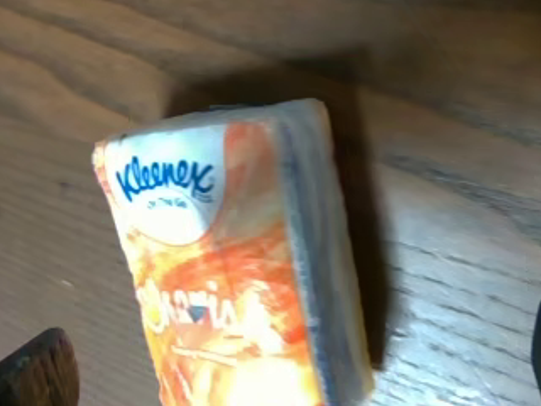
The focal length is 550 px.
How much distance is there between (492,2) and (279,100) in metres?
0.052

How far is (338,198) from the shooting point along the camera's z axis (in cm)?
12.2

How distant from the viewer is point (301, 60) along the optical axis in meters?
0.126

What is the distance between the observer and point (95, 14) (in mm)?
152

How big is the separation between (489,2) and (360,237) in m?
0.059

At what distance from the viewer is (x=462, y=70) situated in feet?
0.361

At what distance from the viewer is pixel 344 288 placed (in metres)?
0.124

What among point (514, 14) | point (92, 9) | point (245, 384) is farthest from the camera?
point (92, 9)

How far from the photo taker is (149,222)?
0.410ft

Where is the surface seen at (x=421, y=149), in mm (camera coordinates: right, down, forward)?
(33, -12, 119)

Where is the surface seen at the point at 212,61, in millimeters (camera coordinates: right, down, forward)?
(-15, -36, 138)

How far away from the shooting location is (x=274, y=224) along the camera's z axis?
110 mm

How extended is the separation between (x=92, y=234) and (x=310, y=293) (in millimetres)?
91

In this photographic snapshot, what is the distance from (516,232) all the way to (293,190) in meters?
0.048

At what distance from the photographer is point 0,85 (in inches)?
7.06

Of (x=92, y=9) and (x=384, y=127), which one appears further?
(x=92, y=9)

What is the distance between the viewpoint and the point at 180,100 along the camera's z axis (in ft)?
0.480

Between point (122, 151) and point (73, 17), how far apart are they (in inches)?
2.27

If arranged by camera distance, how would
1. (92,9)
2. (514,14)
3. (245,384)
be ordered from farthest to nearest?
(92,9) → (245,384) → (514,14)

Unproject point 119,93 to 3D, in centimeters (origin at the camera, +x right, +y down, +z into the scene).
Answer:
(-4.3, -3.1, 15.6)

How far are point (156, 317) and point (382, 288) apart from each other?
0.055 meters

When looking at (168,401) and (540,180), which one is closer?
(540,180)

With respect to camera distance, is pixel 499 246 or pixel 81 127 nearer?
pixel 499 246
